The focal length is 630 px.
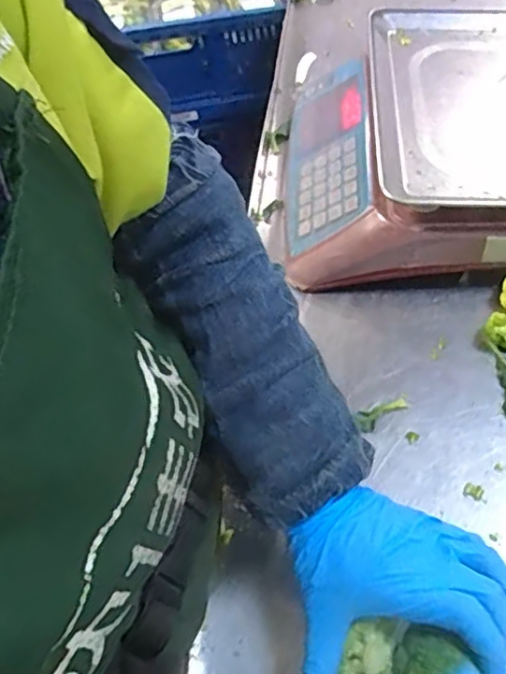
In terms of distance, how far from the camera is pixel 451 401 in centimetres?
55.0

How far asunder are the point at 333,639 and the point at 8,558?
0.24m

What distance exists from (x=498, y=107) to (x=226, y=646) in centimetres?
56.2

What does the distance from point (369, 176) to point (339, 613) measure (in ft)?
1.29

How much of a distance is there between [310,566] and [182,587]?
74mm

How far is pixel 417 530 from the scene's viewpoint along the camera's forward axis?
1.316ft

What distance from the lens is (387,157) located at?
0.58m

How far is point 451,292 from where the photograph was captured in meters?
0.61

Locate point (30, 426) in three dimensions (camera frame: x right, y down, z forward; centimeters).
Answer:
(-6.2, 2.4, 20.6)

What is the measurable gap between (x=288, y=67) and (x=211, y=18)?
460 mm

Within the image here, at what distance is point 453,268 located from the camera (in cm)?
59.2

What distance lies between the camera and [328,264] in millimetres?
618

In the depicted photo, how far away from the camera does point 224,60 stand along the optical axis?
125.7 centimetres

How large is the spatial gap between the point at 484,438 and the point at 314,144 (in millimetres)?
387

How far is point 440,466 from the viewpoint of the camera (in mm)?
523

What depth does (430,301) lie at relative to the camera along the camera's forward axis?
616 mm

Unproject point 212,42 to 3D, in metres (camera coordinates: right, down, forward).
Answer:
(-0.076, -0.596, 1.247)

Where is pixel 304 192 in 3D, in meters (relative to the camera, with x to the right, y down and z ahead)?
(0.059, -0.160, 0.675)
